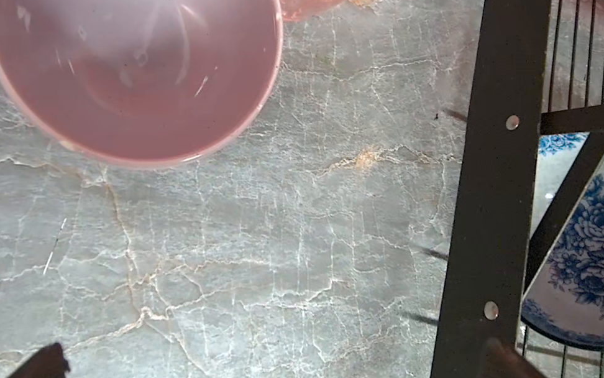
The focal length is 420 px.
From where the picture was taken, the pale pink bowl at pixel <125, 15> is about 21.0 centimetres away.
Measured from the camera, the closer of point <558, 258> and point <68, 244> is point <68, 244>.
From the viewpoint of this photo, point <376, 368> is 27.1 centimetres away.
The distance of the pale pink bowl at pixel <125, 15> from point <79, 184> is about 8.6 centimetres.
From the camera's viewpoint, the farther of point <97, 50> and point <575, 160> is point <575, 160>.
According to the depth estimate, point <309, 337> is 25.3 centimetres from the camera.
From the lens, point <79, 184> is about 20.3 centimetres away.
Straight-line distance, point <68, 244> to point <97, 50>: 9.2 centimetres.
